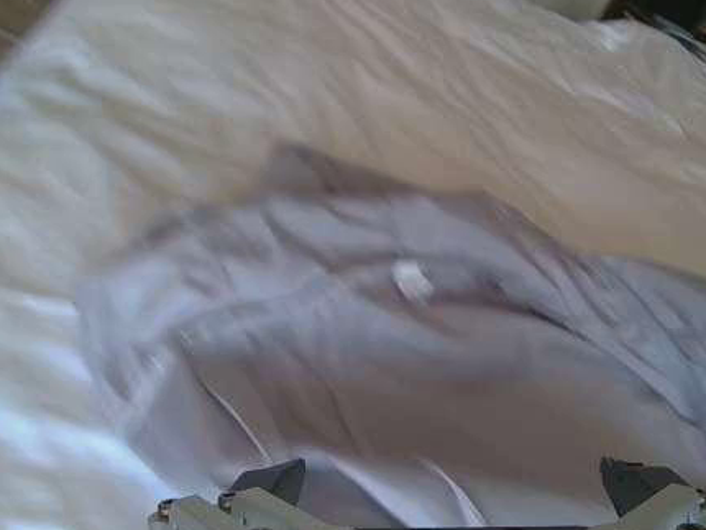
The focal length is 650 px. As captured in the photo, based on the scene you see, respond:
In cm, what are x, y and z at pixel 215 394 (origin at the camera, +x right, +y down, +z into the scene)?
(-7.1, 6.8, 34.3)

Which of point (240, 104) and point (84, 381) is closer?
point (84, 381)

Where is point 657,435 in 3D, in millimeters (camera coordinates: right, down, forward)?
(244, 137, 489)

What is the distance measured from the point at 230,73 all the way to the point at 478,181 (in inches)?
11.03

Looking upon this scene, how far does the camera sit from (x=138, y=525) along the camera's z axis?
0.295 meters

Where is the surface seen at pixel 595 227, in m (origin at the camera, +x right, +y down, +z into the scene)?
(0.293, -0.046, 0.767)

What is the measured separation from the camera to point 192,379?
344 mm

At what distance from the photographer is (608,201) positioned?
2.705 ft

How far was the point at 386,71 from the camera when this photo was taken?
0.841 m

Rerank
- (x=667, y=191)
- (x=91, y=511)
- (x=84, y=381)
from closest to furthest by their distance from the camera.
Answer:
(x=91, y=511) < (x=84, y=381) < (x=667, y=191)

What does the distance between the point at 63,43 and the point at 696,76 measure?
1.359m

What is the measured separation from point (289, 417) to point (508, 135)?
0.611 meters

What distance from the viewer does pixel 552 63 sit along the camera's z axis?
126.6cm

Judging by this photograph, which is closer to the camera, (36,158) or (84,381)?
(84,381)

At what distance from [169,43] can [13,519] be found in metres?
0.519

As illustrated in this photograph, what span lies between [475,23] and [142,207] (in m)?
0.927

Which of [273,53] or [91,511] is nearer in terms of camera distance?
[91,511]

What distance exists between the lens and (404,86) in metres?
0.825

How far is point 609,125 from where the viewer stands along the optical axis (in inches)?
43.31

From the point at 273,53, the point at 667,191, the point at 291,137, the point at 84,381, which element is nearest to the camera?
the point at 84,381

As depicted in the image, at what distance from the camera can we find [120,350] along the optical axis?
354 mm

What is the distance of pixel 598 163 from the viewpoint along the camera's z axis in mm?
900

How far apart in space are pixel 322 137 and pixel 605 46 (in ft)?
4.450
